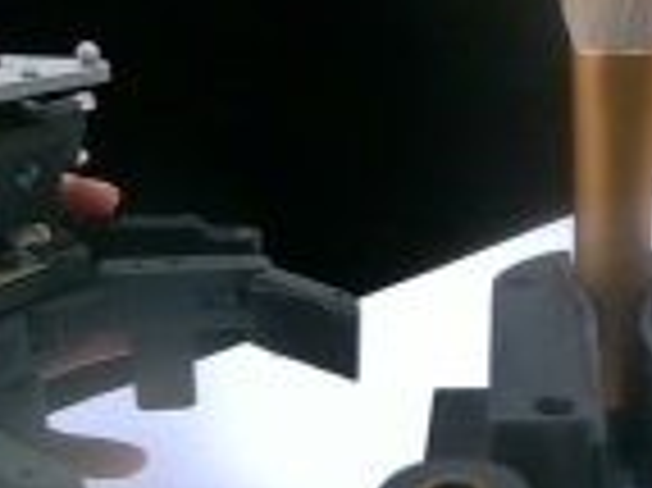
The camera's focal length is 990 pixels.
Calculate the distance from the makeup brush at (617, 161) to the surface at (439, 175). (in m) 1.322 m
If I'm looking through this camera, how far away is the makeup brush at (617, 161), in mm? 87 mm
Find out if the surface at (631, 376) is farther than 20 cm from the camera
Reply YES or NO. NO
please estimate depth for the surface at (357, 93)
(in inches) 51.8 in
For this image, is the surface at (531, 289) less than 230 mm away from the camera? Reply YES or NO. YES
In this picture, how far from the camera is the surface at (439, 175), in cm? 139.9 cm
